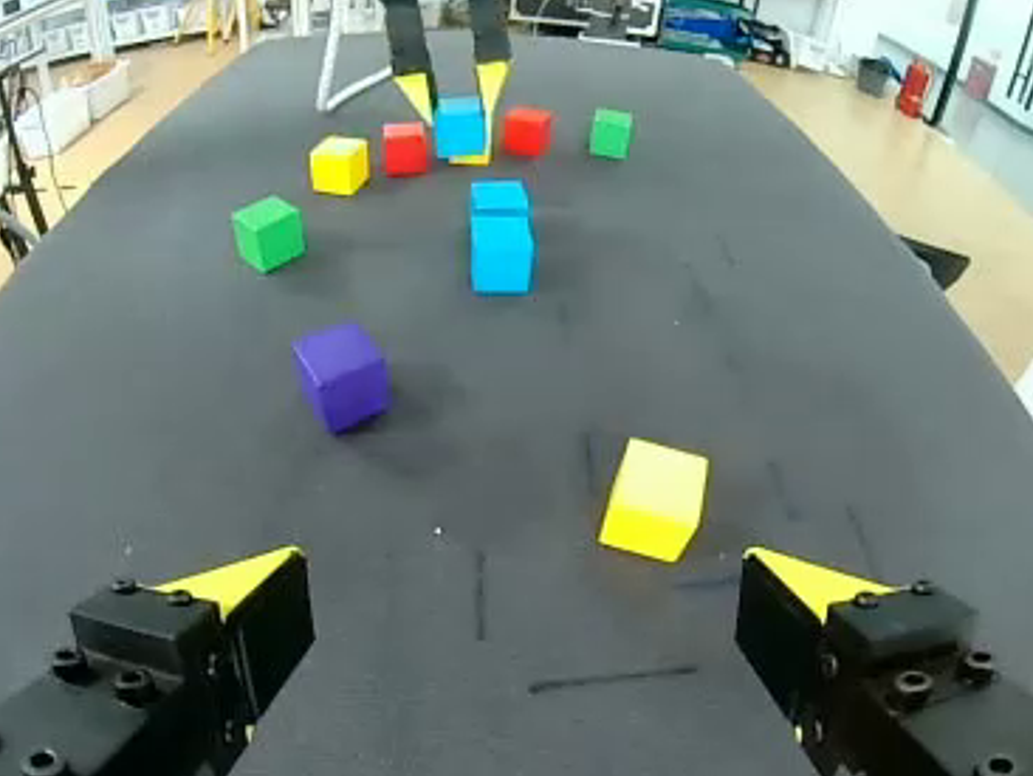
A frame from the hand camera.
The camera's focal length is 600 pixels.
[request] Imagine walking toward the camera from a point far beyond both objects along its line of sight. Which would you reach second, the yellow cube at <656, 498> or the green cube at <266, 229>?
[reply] the yellow cube
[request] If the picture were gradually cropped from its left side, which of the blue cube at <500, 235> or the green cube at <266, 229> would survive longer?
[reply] the blue cube
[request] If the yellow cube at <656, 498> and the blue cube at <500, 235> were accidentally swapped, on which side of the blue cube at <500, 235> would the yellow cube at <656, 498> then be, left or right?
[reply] left
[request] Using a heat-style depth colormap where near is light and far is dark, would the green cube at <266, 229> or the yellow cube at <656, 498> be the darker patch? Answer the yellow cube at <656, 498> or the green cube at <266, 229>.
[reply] the green cube
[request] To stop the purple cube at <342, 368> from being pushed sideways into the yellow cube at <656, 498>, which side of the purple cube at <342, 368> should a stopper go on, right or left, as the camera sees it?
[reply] right
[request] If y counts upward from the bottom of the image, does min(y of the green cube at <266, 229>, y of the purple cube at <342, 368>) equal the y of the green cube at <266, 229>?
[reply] no
